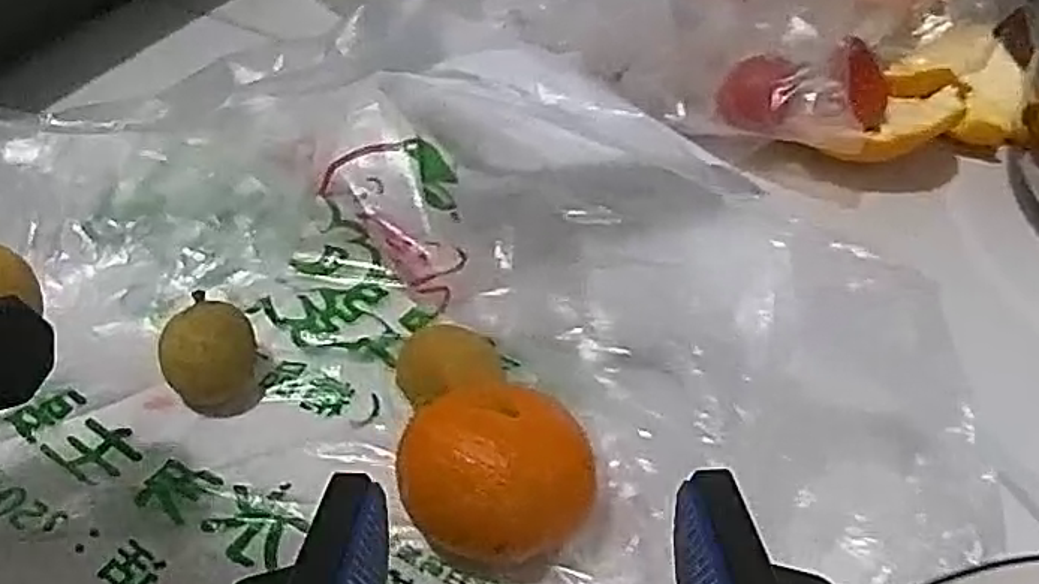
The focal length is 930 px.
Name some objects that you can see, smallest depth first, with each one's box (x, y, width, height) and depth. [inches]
- orange fruit: [397, 382, 200, 190], 6.7 in
- red tomato: [716, 54, 85, 79], 11.8 in
- red tomato: [835, 37, 56, 95], 12.2 in

